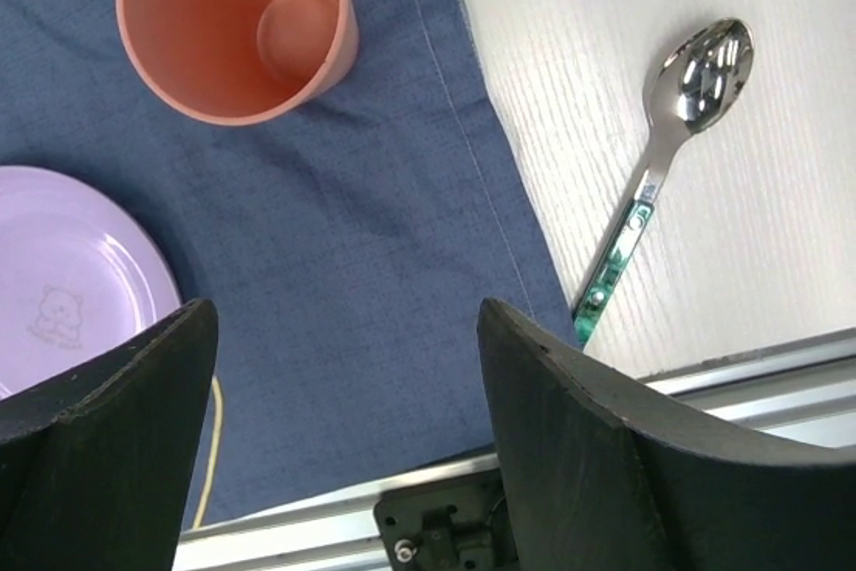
In this image, how far are the gripper's fingertips from the metal spoon at x=698, y=84, in centimetres?
About 24.2 cm
Tell the distance of the fingers tips to the plate at x=25, y=274. Measure in centimetres.
About 32.2 cm
left/right distance from the fingertips to the cup at x=234, y=11
Measure in centimetres.
6.0 cm left
how far do I still have to push forward to be even with the blue cloth at x=349, y=228
Measure in centimetres.
About 14.6 cm
remaining end effector advance to the cup at x=234, y=11, in centimetres?
About 20.2 cm
